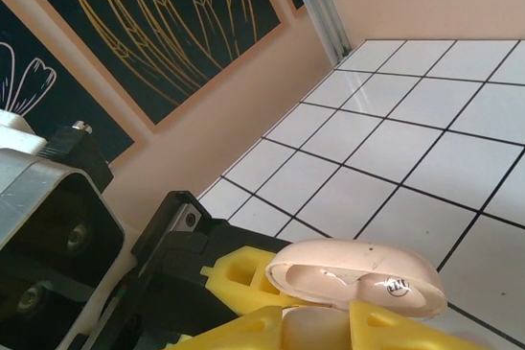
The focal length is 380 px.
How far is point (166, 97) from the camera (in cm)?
62.9
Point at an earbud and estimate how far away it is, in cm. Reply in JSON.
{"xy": [321, 340], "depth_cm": 8.6}
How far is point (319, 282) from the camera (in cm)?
11.3
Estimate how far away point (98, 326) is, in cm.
13.5
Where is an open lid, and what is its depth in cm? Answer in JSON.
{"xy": [359, 273], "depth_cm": 10.4}
